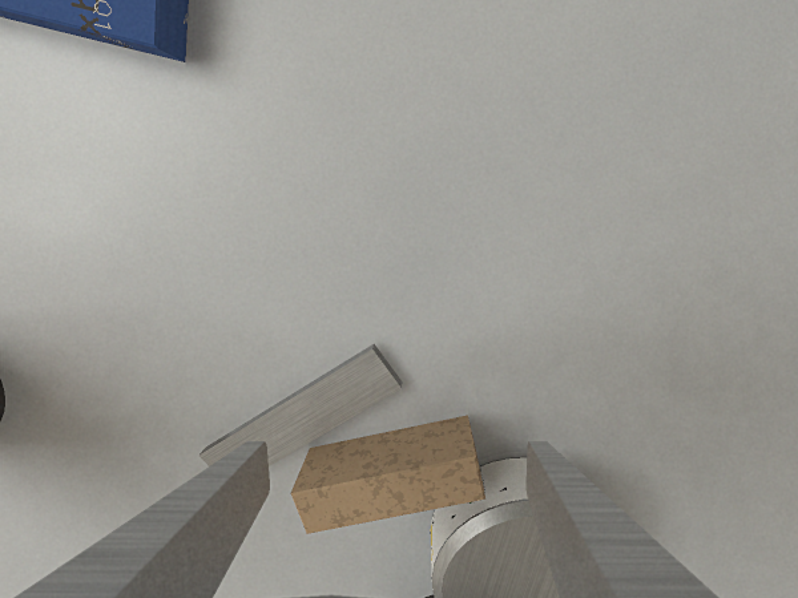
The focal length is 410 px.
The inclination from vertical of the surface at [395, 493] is 90 deg.
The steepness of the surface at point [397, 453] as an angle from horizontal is 90 deg.
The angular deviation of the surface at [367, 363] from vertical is 89 deg.
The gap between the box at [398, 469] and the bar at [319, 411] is 0.5 cm.
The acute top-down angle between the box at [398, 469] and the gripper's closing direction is 13 deg.
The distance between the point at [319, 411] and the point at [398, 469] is 4.4 cm.
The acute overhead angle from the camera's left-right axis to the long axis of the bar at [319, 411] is 34 deg.
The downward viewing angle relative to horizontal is 74 deg.
